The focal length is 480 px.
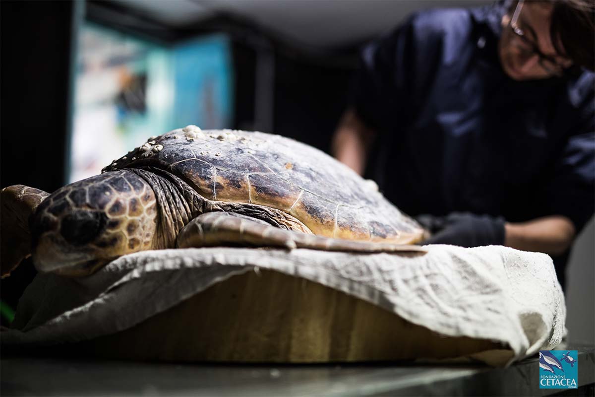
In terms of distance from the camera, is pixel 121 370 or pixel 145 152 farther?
pixel 145 152

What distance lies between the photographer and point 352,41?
244cm

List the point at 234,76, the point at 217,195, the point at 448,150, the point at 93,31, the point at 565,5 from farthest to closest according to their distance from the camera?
the point at 234,76
the point at 93,31
the point at 448,150
the point at 565,5
the point at 217,195

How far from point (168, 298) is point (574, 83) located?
145 centimetres

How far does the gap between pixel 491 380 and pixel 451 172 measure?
111cm

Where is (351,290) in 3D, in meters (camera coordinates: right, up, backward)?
(0.06, -0.11, -0.56)

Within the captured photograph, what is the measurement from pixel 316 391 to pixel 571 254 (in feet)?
4.24

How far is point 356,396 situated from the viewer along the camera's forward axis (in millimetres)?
448

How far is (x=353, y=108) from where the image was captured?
6.17ft

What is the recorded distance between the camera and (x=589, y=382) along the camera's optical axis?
0.74 metres

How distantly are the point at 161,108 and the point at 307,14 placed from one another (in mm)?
780

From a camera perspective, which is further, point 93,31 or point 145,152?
point 93,31

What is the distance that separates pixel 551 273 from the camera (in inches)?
27.7

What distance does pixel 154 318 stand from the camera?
60 centimetres

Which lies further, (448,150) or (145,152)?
(448,150)

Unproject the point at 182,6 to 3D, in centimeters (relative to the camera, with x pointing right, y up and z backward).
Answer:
(-49, 82, -205)

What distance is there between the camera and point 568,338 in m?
1.11

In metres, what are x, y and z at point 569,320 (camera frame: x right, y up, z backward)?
(0.60, -0.27, -1.05)

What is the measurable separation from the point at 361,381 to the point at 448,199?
1225 mm

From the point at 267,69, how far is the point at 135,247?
2.02m

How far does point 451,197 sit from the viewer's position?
1.63 meters

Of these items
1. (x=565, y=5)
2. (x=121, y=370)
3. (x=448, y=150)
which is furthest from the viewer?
(x=448, y=150)

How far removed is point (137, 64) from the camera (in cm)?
210
